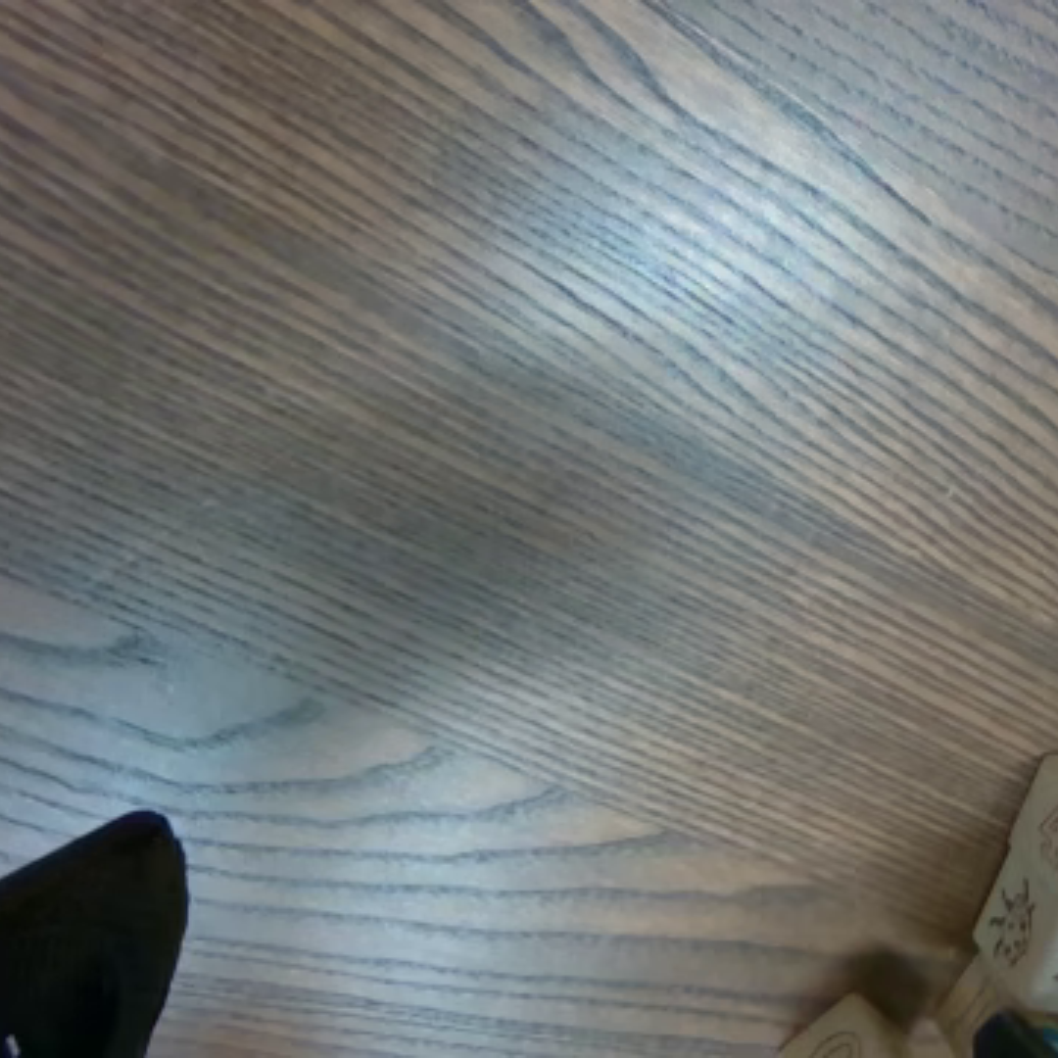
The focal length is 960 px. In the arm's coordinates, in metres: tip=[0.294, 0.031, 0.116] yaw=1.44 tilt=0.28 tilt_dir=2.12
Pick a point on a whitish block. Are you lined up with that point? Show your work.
Whitish block: at (1038, 871)
Going straight down, the gripper lands at: (544, 527)
Error right in the picture ~ 0.128 m
Error up in the picture ~ -0.098 m
Picture right, in the arm's axes = (cos(yaw), sin(yaw)) = (cos(1.44), sin(1.44)) = (0.130, 0.991)
Picture up, in the arm's axes = (-sin(yaw), cos(yaw)) = (-0.991, 0.130)
Move = error right * picture right + error up * picture up = 0.128 * (0.130, 0.991) + (-0.098) * (-0.991, 0.130) = (0.114, 0.114) m
Target = tip + move = (0.294, 0.031) + (0.114, 0.114) = (0.408, 0.145) m
Length of the move = sqrt(0.114**2 + 0.114**2) = 0.161 m
Lined up (within 0.02 m)? 0.161 >= 0.02, so no
